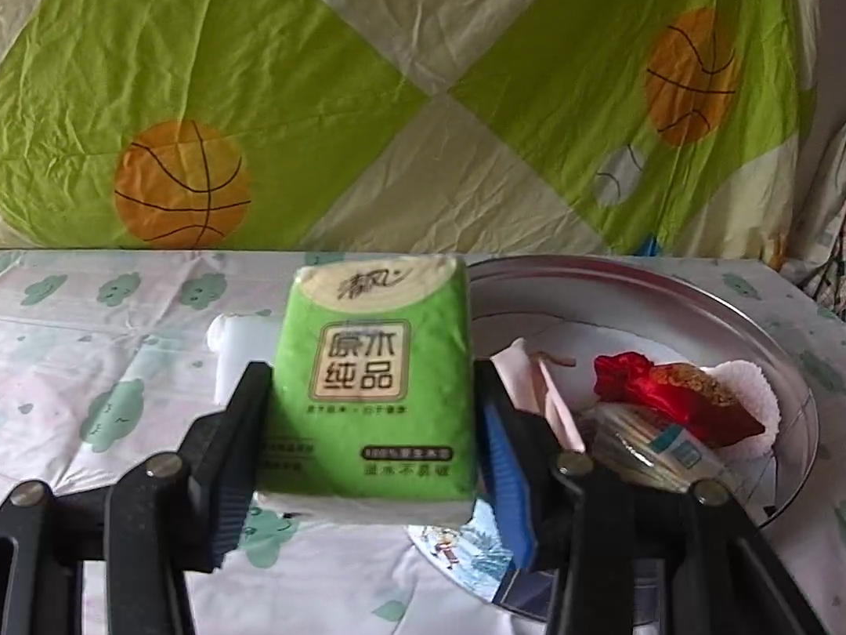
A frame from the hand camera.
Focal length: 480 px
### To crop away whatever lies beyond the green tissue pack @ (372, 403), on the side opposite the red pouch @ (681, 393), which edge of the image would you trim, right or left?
left

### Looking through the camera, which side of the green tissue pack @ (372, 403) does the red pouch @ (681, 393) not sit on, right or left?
left

